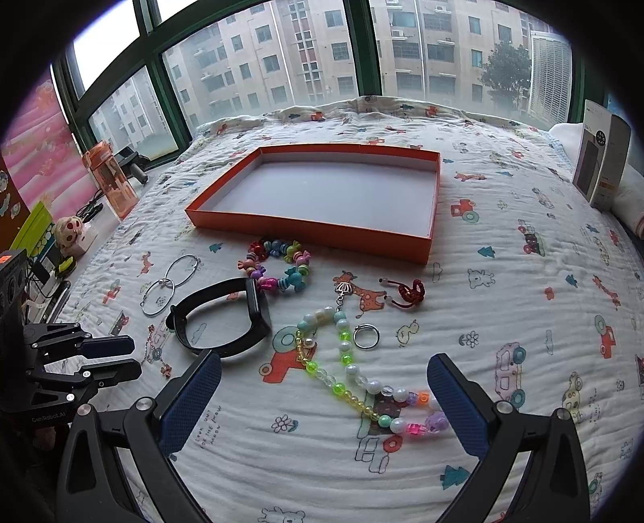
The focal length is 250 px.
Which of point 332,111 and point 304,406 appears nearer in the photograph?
point 304,406

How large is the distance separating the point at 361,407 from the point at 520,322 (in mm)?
140

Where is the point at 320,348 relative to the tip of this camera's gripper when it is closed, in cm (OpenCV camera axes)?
(-0.3, 1.3, 4.0)

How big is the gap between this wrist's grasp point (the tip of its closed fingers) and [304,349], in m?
0.05

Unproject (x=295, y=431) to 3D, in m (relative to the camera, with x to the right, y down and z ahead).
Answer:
(-0.017, 0.095, 0.132)

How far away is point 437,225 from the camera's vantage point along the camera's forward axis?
230 millimetres

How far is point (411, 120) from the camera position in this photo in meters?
0.44

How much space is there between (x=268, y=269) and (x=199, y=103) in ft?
2.36

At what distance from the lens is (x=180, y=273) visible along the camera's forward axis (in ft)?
0.82

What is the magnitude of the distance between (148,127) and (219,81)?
373 millimetres

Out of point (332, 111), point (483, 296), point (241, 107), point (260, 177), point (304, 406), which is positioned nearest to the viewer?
point (304, 406)

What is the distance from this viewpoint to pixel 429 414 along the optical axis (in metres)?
0.12

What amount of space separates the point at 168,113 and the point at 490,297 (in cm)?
91.9

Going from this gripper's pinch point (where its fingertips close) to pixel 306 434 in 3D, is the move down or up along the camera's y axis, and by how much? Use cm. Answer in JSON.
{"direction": "down", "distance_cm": 5.9}

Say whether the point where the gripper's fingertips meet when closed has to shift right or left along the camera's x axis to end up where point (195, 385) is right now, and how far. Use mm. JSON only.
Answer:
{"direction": "left", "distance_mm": 51}

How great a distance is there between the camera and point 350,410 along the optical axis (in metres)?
0.14

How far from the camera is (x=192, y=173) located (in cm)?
45.1

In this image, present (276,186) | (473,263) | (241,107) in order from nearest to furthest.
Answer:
(473,263) < (276,186) < (241,107)

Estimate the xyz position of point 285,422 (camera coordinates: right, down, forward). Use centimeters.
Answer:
(-2.4, 9.2, 13.7)

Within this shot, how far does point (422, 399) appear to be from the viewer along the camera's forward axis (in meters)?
0.13

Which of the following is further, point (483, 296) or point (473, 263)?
point (473, 263)

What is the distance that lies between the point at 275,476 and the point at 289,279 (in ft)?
0.49

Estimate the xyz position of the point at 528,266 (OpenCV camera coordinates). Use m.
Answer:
(0.197, -0.012, 0.176)

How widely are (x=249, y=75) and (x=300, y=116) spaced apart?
0.21 metres

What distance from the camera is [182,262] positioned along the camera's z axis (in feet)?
0.87

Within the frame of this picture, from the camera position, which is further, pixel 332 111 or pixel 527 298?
pixel 332 111

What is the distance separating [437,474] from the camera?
9.8cm
